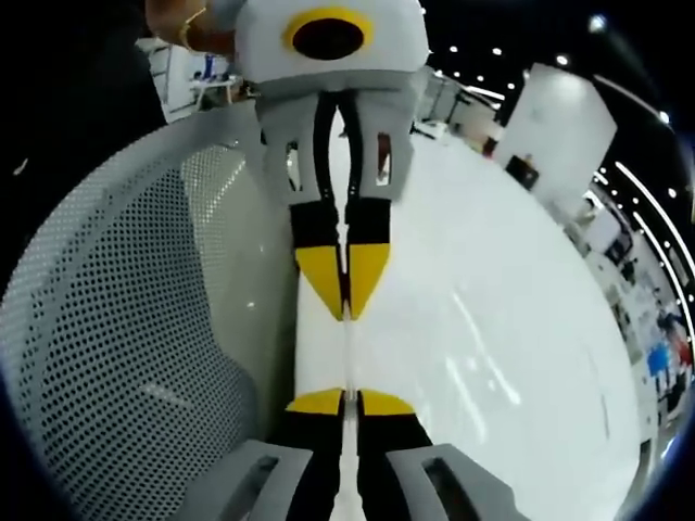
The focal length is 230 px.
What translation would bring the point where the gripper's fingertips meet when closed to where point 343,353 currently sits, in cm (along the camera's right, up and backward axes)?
(-1.6, -1.0, -5.4)

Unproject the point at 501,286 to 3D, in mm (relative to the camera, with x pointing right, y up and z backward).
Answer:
(235, -18, -298)

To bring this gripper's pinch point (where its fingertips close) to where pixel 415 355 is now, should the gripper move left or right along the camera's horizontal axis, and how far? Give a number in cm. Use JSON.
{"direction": "right", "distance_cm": 5.0}

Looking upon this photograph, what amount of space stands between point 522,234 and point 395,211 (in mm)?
407

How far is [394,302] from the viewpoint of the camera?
0.230 m

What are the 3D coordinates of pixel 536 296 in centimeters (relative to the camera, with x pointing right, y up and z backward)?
(34.3, -4.1, -31.4)

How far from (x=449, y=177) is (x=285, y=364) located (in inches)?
24.25

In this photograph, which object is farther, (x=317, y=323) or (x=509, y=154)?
(x=509, y=154)

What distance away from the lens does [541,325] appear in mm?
269

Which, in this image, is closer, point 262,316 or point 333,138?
point 262,316

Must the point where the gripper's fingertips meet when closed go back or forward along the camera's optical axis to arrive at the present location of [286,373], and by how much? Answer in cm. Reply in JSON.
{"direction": "forward", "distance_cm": 3.5}

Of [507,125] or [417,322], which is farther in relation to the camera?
[507,125]

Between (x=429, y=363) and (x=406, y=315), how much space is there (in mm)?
54

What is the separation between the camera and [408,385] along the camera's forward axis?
0.175 m

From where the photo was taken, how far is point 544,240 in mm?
533

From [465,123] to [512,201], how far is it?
464.1cm

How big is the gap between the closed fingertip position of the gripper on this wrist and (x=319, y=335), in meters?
0.069

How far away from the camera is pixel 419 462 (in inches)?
1.77

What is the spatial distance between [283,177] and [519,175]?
275.8 centimetres

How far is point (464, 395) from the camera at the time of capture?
0.578 ft

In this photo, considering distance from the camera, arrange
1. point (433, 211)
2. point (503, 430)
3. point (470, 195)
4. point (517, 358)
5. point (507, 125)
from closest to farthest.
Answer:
point (503, 430), point (517, 358), point (433, 211), point (470, 195), point (507, 125)

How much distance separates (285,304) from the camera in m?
0.202

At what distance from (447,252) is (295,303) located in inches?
8.95

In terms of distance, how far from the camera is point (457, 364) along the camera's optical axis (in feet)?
0.649

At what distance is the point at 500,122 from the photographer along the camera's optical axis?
2067 mm

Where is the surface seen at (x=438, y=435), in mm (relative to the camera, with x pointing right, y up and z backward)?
(75, -137, -148)

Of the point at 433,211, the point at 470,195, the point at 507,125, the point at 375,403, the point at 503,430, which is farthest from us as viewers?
the point at 507,125
